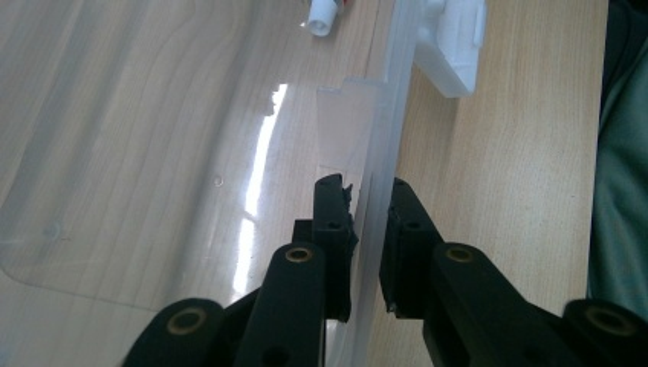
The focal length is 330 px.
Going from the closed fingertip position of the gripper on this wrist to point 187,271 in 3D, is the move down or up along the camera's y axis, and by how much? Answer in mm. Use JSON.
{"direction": "down", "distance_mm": 40}

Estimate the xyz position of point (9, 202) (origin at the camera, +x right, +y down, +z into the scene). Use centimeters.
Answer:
(-17.3, 1.0, 18.2)

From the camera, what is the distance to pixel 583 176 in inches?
7.49

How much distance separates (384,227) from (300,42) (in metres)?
0.157

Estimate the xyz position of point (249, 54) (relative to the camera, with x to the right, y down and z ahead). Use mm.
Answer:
(-45, -78, 200)

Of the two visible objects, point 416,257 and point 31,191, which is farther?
point 31,191

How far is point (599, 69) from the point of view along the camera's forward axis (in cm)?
20.2

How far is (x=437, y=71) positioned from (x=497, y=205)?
0.113 metres

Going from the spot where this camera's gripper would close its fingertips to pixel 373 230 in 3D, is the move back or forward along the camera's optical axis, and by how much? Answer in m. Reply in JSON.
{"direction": "back", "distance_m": 0.030}

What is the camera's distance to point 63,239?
0.587 feet

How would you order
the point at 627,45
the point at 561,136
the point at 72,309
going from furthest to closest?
the point at 627,45, the point at 561,136, the point at 72,309

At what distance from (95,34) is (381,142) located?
210 mm

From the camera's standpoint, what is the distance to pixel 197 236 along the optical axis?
7.11 inches

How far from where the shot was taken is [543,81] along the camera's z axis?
0.202 metres

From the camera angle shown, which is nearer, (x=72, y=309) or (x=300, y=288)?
(x=300, y=288)

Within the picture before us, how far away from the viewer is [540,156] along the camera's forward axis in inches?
7.59

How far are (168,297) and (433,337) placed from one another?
0.493ft

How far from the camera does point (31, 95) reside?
0.633 ft

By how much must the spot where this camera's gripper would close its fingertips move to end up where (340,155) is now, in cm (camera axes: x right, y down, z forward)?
(-0.1, -2.4, 7.6)

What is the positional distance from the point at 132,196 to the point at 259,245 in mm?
76

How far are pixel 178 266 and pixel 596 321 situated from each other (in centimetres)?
17.6

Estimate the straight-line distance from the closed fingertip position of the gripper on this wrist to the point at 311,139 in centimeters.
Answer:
8.6

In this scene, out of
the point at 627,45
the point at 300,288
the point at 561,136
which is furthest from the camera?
the point at 627,45

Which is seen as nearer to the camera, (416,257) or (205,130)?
(416,257)

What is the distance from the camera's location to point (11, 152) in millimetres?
187

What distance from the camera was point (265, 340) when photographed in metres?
0.051

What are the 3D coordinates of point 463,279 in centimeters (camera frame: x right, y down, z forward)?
(2.7, 1.8, 6.3)
